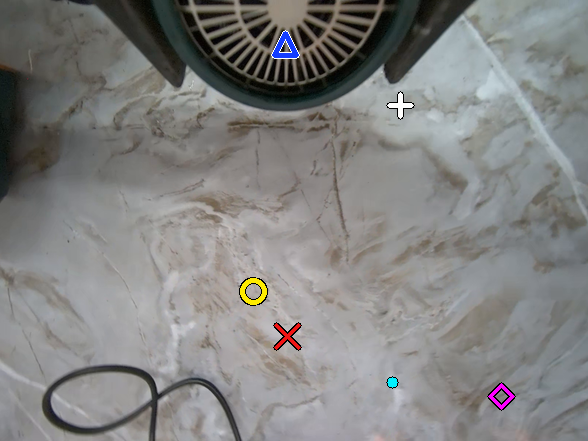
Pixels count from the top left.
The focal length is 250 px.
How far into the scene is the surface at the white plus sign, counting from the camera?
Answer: 17.8 cm
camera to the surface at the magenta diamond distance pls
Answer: 20.9 cm
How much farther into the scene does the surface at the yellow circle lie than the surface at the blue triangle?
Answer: 14.6 cm
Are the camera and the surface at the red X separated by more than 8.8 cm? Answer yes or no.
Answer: Yes
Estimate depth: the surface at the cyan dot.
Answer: 21.6 cm
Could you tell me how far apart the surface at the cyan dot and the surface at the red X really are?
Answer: 9.4 cm
